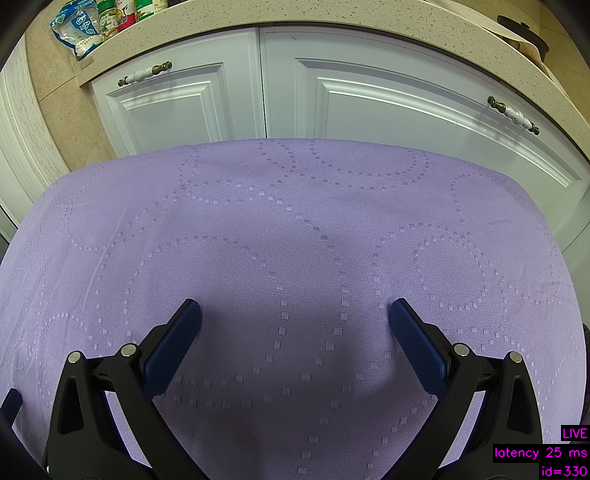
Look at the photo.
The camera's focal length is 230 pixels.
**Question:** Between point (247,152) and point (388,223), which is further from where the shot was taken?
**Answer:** That's point (247,152).

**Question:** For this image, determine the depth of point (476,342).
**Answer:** 89 millimeters from the camera.

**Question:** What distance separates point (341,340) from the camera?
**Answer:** Approximately 99 millimeters.

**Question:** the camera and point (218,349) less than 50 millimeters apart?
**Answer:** No.

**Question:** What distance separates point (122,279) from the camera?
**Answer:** It's about 111 millimeters away.

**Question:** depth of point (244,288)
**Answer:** Close to 113 millimeters.

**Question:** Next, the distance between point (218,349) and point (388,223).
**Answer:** 123 millimeters

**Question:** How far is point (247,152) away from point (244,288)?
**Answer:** Around 121 millimeters, point to point.

